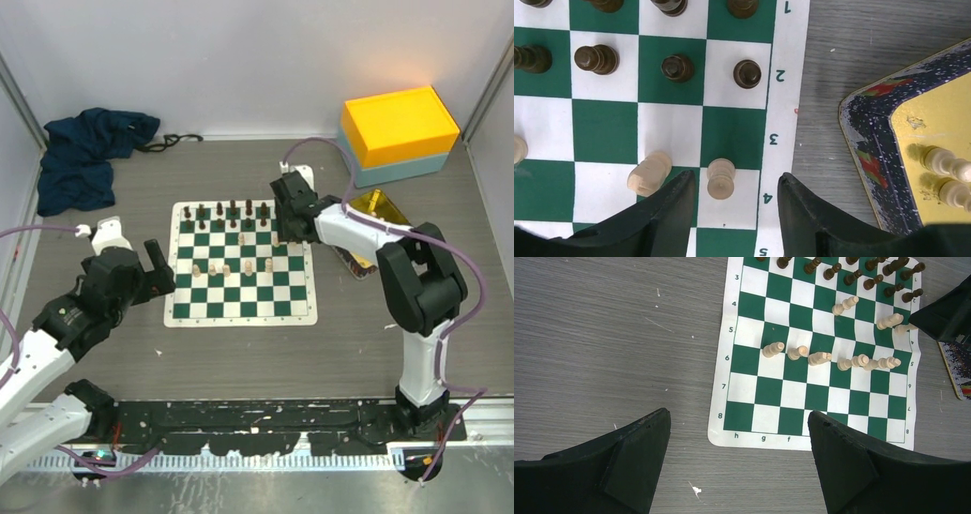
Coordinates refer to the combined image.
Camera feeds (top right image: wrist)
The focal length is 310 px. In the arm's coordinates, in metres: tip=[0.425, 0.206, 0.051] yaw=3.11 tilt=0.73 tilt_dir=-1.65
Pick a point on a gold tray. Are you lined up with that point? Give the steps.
Gold tray: pixel (966, 109)
Going straight down, the gripper lands at: (733, 166)
Gap right in the picture: about 0.140 m
Gap up in the picture: about 0.031 m
Picture right, in the arm's axes = (cos(yaw), sin(yaw)) = (cos(3.11), sin(3.11)) = (-1.000, 0.032)
Picture up, in the arm's axes = (-sin(yaw), cos(yaw)) = (-0.032, -1.000)
Move = gap right * picture right + gap up * picture up = 0.140 * (-1.000, 0.032) + 0.031 * (-0.032, -1.000) = (-0.141, -0.027) m
Goal = tip + move = (0.425, 0.206) + (-0.141, -0.027) = (0.284, 0.179) m
Length of the move = sqrt((-0.141)^2 + (-0.027)^2) = 0.144 m
Lined up (within 0.02 m)? 0.144 >= 0.02, so no
